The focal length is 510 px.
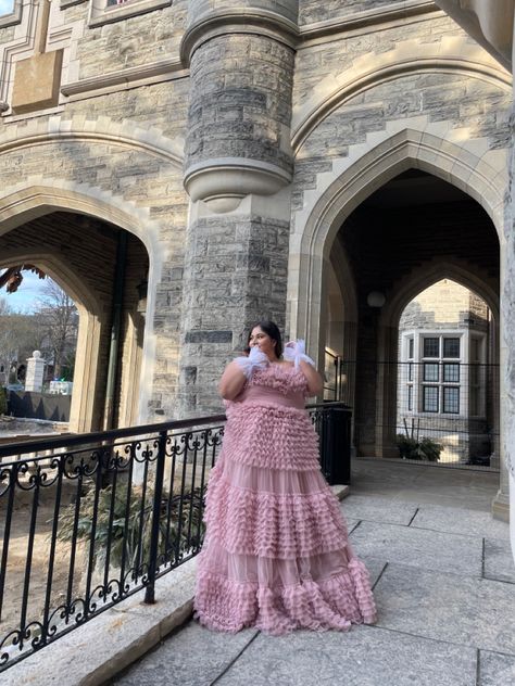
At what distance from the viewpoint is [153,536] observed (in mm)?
2457

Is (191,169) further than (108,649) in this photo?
Yes

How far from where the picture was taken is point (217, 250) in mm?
5727

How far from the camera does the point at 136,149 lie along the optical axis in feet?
23.2

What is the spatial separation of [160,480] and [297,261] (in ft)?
12.1

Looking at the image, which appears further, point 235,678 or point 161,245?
point 161,245

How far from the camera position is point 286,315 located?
5.62 meters

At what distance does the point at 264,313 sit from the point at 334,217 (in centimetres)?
133

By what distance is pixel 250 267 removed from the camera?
554 cm

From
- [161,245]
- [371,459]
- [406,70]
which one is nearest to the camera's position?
[406,70]

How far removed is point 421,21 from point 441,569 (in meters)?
5.36

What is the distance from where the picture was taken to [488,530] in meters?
3.99

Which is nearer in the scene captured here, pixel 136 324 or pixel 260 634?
pixel 260 634

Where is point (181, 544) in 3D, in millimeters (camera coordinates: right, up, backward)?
(-528, -1408, -3541)

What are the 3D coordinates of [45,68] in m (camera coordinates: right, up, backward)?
(-3.30, 4.27, -7.88)

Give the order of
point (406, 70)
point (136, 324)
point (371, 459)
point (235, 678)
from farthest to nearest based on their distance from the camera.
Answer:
point (136, 324) → point (371, 459) → point (406, 70) → point (235, 678)

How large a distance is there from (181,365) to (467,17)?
14.1 feet

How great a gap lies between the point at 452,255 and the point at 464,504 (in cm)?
554

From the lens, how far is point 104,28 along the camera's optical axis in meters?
7.48

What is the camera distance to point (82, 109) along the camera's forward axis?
24.8 ft

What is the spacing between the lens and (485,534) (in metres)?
3.86

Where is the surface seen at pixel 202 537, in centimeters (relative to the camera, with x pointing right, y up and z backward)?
(-38, -134, -348)

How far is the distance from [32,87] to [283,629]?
28.2 ft
